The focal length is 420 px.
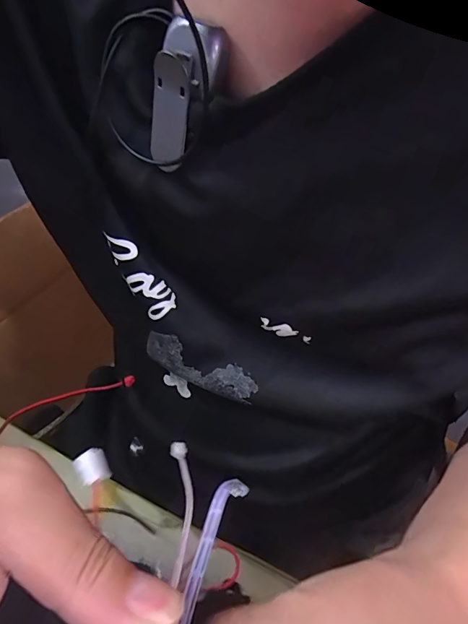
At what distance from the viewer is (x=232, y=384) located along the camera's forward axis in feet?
0.836

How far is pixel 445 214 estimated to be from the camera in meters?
0.177

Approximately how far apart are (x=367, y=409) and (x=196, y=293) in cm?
12.3

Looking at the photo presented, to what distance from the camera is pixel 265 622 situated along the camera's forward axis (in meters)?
0.137

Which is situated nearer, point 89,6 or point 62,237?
point 89,6

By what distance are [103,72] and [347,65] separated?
0.325 ft

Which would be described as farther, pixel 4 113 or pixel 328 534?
pixel 328 534

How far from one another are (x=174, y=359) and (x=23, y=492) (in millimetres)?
144

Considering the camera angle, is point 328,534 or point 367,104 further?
point 328,534

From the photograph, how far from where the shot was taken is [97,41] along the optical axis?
0.177 meters

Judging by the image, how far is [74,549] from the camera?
4.48 inches

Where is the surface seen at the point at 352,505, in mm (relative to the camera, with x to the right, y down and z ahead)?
(101, 165, 354)

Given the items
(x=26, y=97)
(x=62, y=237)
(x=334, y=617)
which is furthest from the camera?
(x=62, y=237)

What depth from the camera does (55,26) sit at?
18.1cm

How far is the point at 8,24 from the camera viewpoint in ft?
0.610

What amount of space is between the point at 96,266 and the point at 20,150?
0.075 metres

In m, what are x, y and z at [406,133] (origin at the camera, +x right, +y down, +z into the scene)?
(0.069, -0.071, 0.166)

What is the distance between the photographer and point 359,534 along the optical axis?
36.0 cm

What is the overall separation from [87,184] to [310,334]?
0.142 meters

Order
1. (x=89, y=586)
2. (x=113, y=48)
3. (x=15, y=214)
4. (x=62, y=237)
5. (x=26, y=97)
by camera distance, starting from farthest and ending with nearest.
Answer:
1. (x=15, y=214)
2. (x=62, y=237)
3. (x=26, y=97)
4. (x=113, y=48)
5. (x=89, y=586)

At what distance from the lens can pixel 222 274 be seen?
220 millimetres

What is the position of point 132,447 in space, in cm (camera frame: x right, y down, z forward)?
(-8.4, 11.2, 34.2)

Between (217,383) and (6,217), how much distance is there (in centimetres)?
68.7
